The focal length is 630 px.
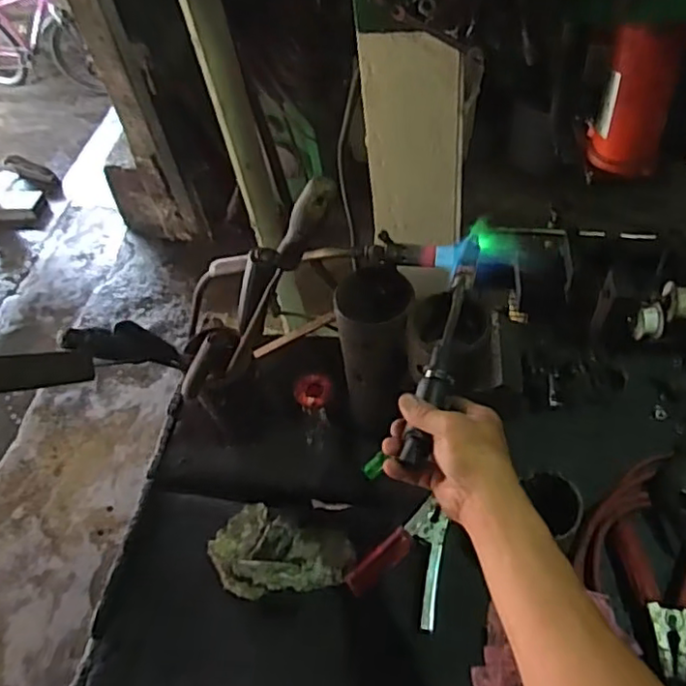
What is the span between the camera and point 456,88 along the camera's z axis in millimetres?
782

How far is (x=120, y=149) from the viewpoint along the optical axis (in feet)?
8.096

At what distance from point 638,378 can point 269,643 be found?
1.889ft

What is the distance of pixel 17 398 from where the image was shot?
7.907ft

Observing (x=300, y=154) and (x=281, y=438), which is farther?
(x=300, y=154)

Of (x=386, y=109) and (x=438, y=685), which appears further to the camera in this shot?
(x=386, y=109)

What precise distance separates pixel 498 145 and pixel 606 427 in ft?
6.644

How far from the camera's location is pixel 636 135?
0.899 m

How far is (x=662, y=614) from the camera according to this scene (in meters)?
0.640

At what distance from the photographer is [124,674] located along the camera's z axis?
0.713 meters

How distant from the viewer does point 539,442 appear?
0.823 meters

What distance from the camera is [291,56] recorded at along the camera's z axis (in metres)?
2.041

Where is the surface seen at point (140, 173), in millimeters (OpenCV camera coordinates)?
(-755, -641, 2397)

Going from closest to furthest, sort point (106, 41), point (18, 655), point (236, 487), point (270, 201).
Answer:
1. point (270, 201)
2. point (236, 487)
3. point (18, 655)
4. point (106, 41)

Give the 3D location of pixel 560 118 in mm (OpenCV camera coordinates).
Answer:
(342, -352, 941)

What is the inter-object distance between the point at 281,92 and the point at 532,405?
5.299 feet

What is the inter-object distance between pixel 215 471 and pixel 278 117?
5.257 ft

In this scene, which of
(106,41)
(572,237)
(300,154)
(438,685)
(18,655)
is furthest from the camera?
(300,154)

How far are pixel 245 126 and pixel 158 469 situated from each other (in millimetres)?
458

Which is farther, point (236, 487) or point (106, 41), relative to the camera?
point (106, 41)

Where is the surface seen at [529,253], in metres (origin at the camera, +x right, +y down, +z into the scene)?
(0.371, -0.179, 1.206)

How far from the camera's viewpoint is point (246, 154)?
69.3 centimetres

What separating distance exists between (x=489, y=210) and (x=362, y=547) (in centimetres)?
217.0
